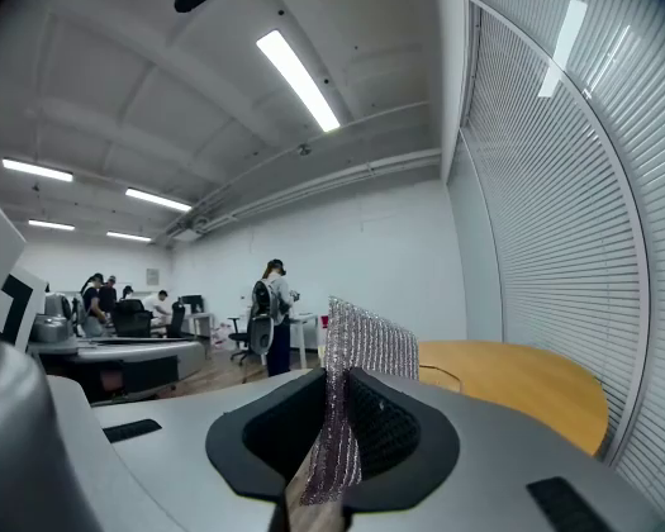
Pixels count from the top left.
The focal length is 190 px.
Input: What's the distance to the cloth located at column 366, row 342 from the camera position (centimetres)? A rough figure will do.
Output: 12 cm
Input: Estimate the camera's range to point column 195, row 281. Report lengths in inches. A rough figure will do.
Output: 183 in
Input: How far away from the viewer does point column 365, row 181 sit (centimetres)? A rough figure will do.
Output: 308 cm
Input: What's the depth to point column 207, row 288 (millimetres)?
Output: 4364 mm
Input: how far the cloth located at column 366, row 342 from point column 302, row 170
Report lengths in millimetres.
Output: 3755 mm
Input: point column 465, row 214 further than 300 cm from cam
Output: No
